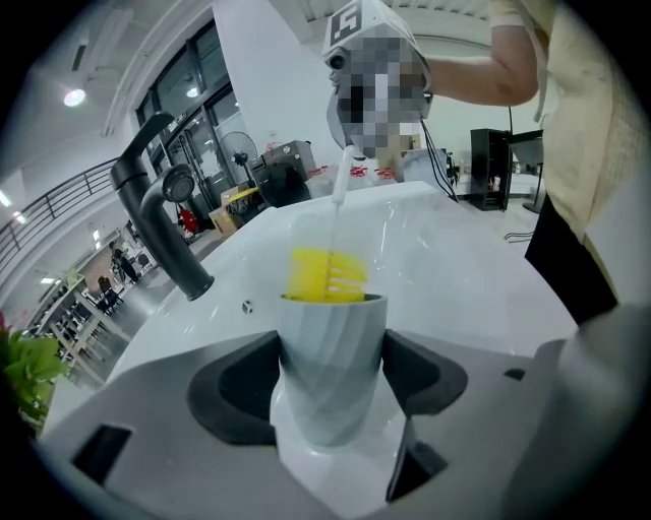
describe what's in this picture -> Fisheye view of a black-jawed gripper holding a light fluted cup at a white basin, with a yellow-bristled brush at its opening, a black faucet on the left, a person on the right and an open indoor space behind.
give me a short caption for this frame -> A gripper holds a pale ribbed cup over a white sink while a yellow brush is lowered into it.
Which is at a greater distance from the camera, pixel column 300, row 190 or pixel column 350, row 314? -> pixel column 300, row 190
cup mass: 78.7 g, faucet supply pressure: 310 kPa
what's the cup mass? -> 78.7 g
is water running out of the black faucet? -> No, there's no water coming out of the faucet.
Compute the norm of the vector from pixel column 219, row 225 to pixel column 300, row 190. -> about 1.80m
